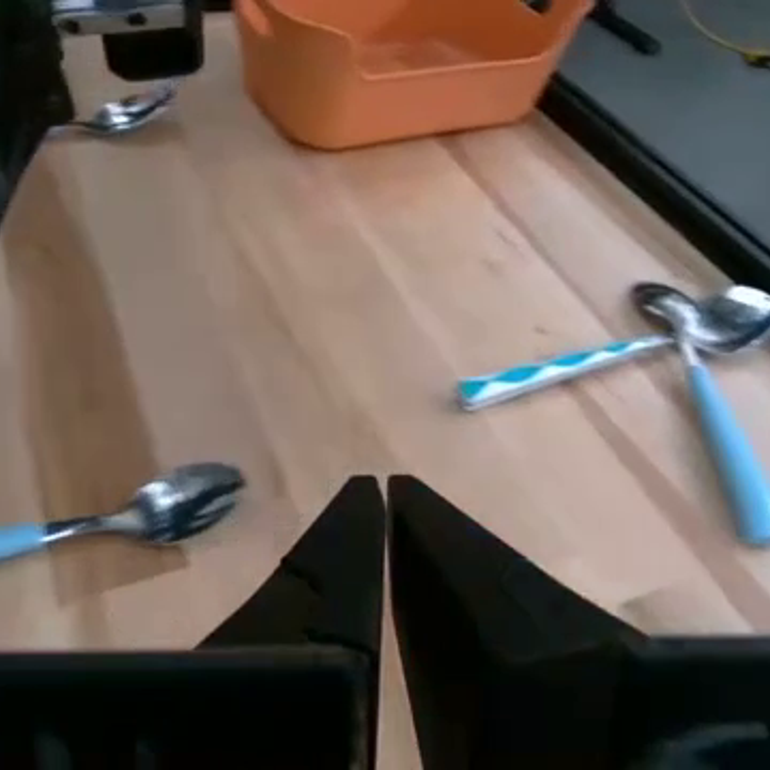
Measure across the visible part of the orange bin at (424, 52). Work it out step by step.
Actual span ≈ 19.3 cm
Opposite edges: (244, 74), (550, 74)
Span in the image = 550 − 244 = 306 px
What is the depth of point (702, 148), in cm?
230.1
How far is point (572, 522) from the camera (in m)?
0.263
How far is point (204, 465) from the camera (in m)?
0.259
